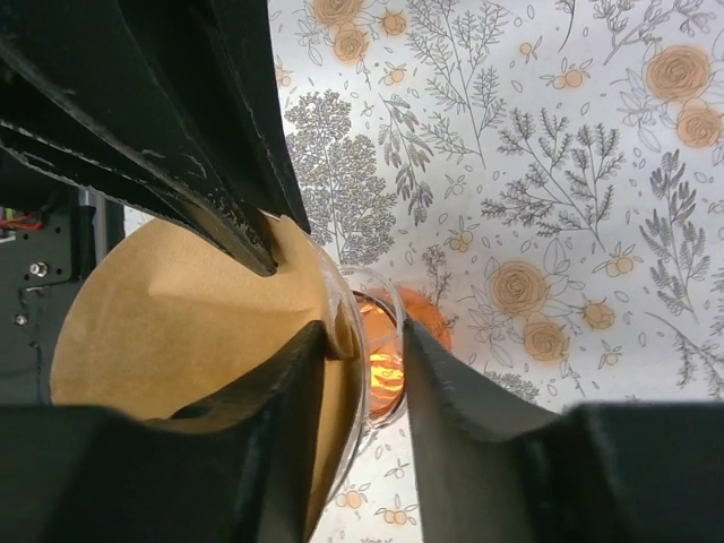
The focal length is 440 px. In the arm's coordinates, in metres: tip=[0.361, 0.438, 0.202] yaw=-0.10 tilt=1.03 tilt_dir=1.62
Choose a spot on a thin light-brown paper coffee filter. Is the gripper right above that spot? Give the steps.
Thin light-brown paper coffee filter: at (170, 321)
Going straight down, the gripper lands at: (361, 333)
Error right in the image ~ -0.070 m
Error up in the image ~ 0.005 m
Image right, in the arm's axes = (cos(yaw), sin(yaw)) = (cos(-0.10), sin(-0.10)) = (0.995, -0.100)
Image up, in the arm's axes = (-sin(yaw), cos(yaw)) = (0.100, 0.995)
Move = error right * image right + error up * image up = -0.070 * (0.995, -0.100) + 0.005 * (0.100, 0.995) = (-0.069, 0.012) m
Target = tip + move = (0.361, 0.438) + (-0.069, 0.012) = (0.292, 0.450) m
Length of the move = sqrt((-0.069)**2 + 0.012**2) = 0.070 m
Lined up (within 0.02 m)? 0.070 >= 0.02, so no
